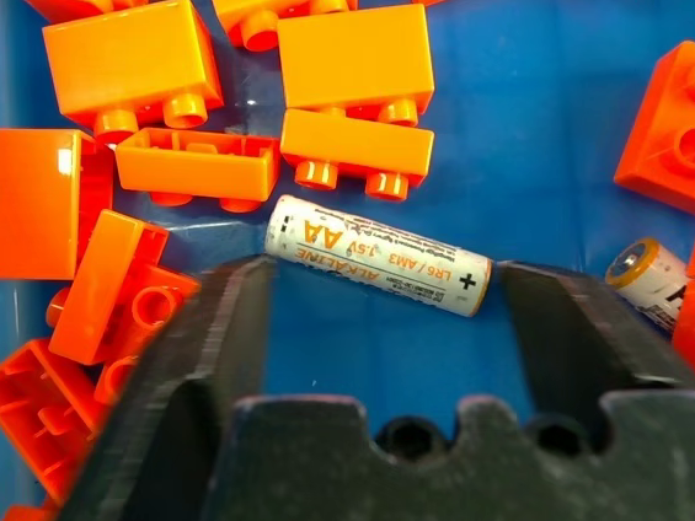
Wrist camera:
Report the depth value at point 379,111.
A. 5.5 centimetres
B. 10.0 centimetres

B. 10.0 centimetres

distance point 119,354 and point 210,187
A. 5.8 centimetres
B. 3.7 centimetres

B. 3.7 centimetres

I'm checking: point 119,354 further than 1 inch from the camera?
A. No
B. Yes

B. Yes

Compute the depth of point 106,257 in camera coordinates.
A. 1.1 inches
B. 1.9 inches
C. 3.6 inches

C. 3.6 inches

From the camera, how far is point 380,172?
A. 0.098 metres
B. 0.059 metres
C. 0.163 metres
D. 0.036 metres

A. 0.098 metres

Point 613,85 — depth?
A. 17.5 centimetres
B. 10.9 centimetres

B. 10.9 centimetres

